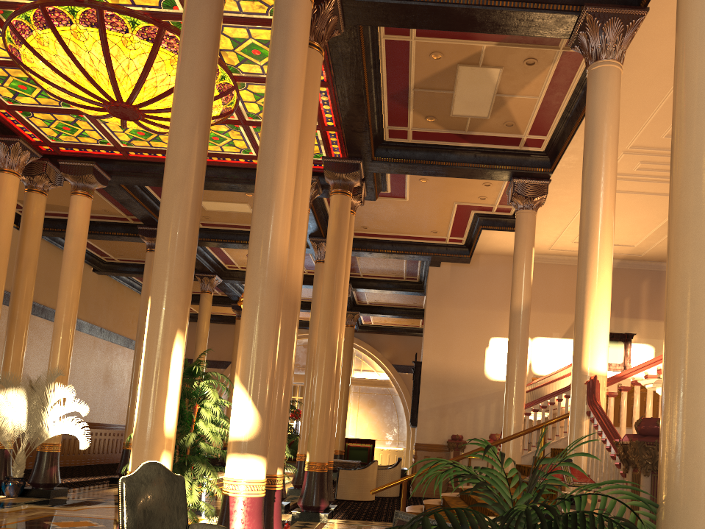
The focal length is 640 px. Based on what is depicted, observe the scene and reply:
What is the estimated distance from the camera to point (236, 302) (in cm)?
2338

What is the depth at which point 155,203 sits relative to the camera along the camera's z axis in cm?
1479

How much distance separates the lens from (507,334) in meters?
16.1

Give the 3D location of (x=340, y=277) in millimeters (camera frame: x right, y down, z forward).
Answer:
(-187, 227, 10691)

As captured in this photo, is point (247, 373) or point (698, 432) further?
point (247, 373)

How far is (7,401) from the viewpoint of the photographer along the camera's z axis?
1064cm

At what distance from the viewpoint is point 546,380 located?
13251 millimetres

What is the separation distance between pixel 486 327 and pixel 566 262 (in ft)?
8.61

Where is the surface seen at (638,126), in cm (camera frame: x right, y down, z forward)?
(432, -209, 992)

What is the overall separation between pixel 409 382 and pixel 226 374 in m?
7.79

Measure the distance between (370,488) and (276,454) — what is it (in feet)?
25.6

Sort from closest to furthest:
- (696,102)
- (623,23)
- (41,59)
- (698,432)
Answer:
(698,432)
(696,102)
(623,23)
(41,59)

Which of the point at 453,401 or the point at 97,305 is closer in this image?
the point at 453,401

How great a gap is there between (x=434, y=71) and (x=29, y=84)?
5985mm

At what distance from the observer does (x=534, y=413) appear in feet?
33.6

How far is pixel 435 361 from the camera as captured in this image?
16034 millimetres

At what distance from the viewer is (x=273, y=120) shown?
6.10m

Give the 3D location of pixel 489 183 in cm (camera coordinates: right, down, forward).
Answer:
(252, -148, 1216)

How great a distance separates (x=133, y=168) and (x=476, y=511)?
39.2 ft

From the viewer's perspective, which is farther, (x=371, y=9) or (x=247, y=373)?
(x=371, y=9)

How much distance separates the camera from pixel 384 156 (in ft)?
36.3

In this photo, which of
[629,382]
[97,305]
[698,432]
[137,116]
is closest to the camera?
[698,432]

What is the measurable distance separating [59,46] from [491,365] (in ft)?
37.1
